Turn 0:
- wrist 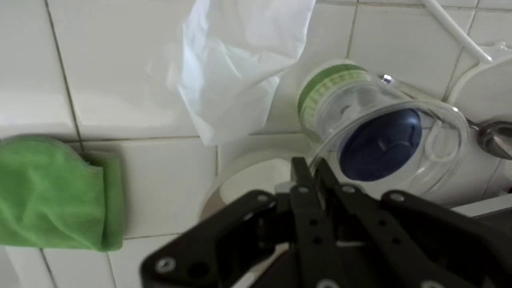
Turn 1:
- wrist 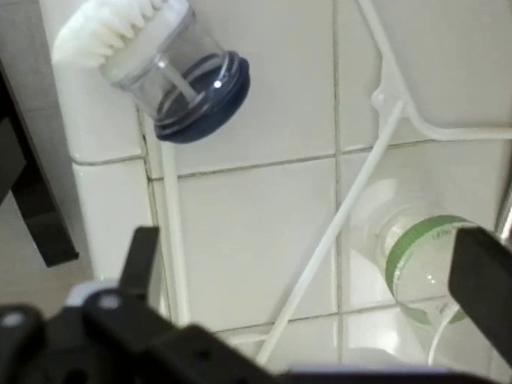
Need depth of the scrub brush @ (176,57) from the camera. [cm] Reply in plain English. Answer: About 25.0 cm.
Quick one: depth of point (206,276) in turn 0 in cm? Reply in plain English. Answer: Close to 8.6 cm.
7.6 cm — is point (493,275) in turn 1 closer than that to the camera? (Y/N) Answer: N
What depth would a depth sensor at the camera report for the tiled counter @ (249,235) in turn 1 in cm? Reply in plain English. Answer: I'd estimate 33.8 cm.
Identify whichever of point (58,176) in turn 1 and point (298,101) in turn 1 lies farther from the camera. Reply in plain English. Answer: Point (58,176) in turn 1 is the more distant one.
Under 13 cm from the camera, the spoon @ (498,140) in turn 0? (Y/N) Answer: N
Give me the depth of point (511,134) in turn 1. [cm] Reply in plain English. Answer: It's about 34.6 cm away.
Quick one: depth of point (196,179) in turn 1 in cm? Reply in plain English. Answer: The camera is 31.7 cm from point (196,179) in turn 1.
